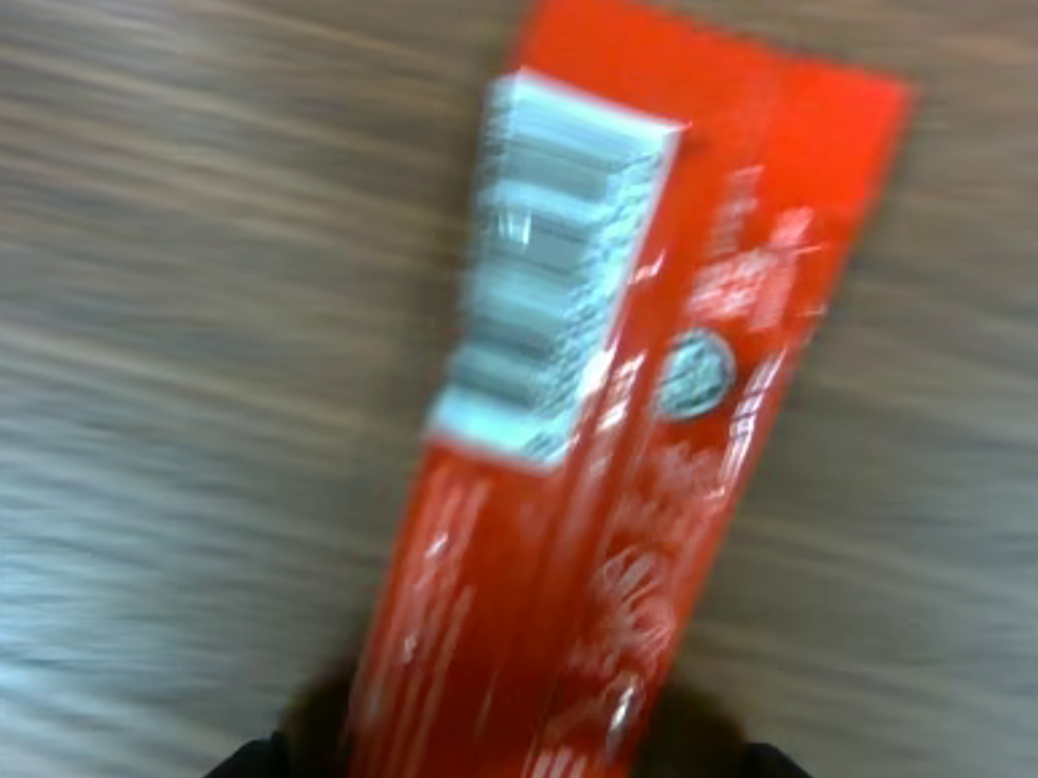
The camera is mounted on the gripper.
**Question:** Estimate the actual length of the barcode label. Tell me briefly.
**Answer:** 3.2 cm, roughly.

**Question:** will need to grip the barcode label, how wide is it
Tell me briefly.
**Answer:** Probably around 1.4 cm.

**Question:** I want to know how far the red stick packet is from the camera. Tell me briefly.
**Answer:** Approximately 7.5 cm.

